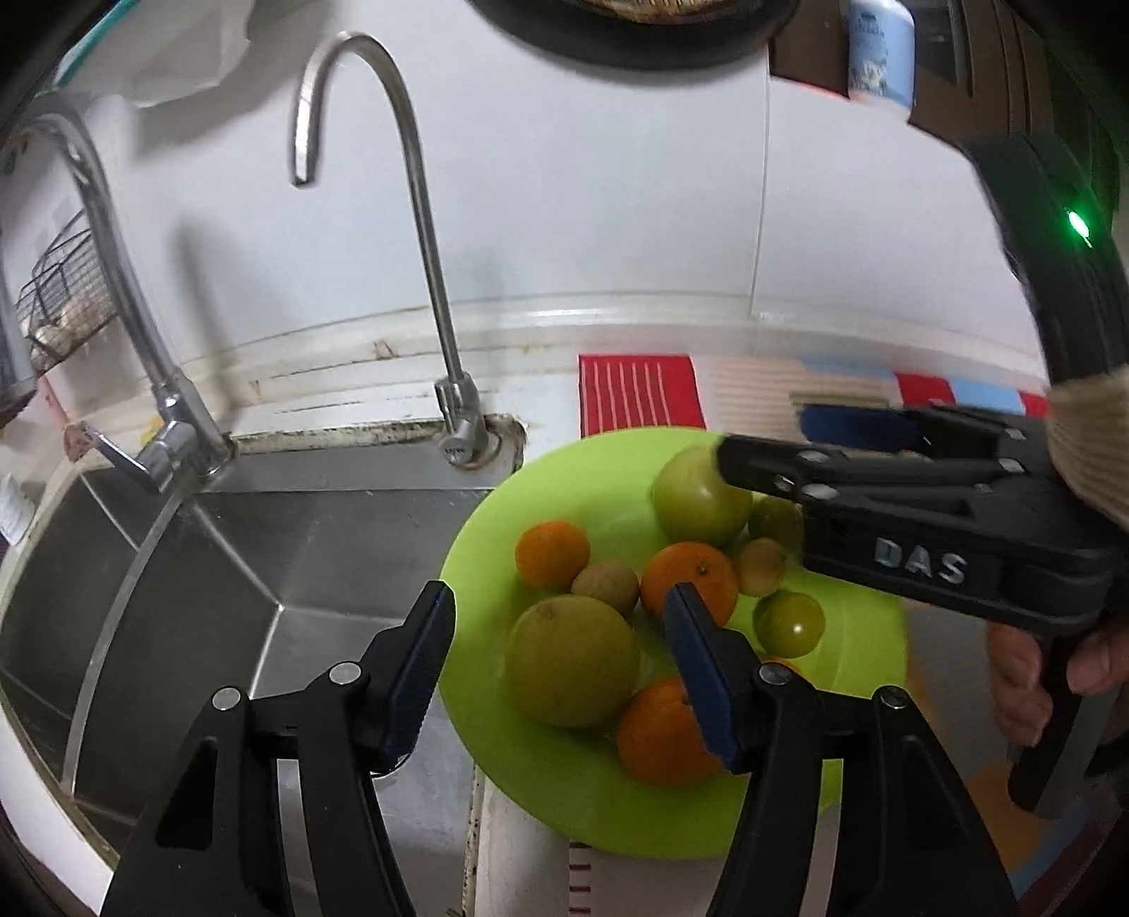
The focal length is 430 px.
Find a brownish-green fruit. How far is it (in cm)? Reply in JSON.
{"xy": [609, 580], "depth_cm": 17.0}
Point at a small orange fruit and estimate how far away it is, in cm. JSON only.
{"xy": [660, 746], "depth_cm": 11.5}
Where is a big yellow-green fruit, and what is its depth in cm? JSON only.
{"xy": [570, 651], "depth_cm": 13.0}
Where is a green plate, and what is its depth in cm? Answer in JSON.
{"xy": [566, 778], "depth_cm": 12.4}
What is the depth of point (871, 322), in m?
0.30
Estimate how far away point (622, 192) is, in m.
0.25
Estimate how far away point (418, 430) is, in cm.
31.7
